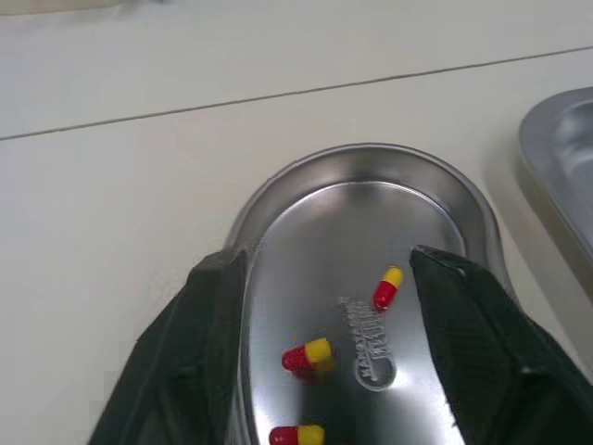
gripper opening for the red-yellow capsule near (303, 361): 11 millimeters
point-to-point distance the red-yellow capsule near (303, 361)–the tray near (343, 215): 73 millimeters
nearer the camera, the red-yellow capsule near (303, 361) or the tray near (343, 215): the red-yellow capsule
